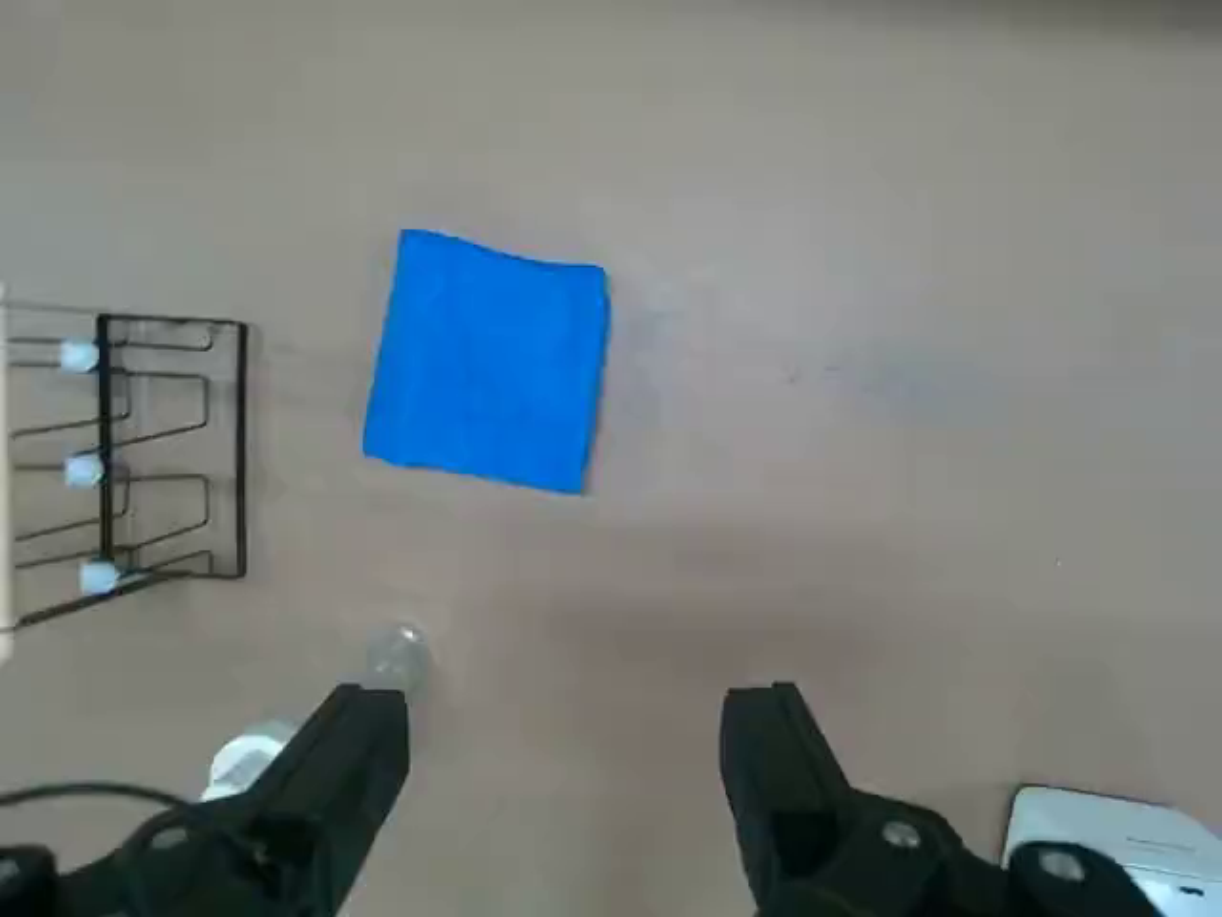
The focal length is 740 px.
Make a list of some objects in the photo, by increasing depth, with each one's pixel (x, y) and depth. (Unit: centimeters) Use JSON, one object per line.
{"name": "white device", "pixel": [1169, 854], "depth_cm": 52.1}
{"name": "blue cloth", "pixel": [489, 362], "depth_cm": 58.7}
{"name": "clear plastic bottle", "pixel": [398, 658], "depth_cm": 64.6}
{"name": "black wire rack", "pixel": [126, 432], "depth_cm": 65.9}

